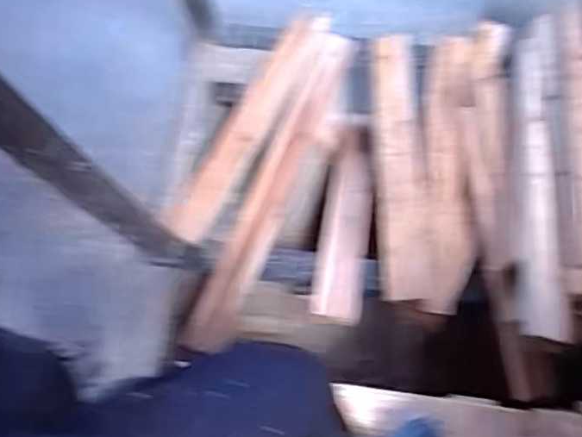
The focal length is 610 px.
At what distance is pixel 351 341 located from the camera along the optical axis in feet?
3.789

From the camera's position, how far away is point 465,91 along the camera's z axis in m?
1.046

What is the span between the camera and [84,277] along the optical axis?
1.258 m

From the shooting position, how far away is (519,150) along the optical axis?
0.946 meters

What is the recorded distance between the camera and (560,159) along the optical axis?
880mm

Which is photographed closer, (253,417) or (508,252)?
(253,417)

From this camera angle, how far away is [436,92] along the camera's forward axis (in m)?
1.068

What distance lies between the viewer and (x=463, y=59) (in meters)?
1.082

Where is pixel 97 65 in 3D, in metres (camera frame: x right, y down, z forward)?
(-0.414, -0.329, 1.343)

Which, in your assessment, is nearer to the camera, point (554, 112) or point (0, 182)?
point (554, 112)

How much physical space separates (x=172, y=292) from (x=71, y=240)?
0.238 metres

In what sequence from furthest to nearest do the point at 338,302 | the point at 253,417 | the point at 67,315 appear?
the point at 67,315 → the point at 338,302 → the point at 253,417

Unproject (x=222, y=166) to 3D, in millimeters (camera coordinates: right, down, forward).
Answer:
(-116, -90, 1064)

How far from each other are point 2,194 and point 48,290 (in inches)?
8.31

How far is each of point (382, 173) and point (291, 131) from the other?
194mm

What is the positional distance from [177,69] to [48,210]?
1.248ft

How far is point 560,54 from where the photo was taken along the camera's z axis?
0.952 m

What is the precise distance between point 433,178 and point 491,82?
8.00 inches

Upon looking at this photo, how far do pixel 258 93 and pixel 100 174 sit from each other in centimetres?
47.0

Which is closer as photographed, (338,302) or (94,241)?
(338,302)

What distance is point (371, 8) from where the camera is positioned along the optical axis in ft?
4.463

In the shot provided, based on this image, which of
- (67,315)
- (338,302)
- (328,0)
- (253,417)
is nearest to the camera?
(253,417)

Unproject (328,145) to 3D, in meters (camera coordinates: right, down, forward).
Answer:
(0.078, -0.151, 1.244)
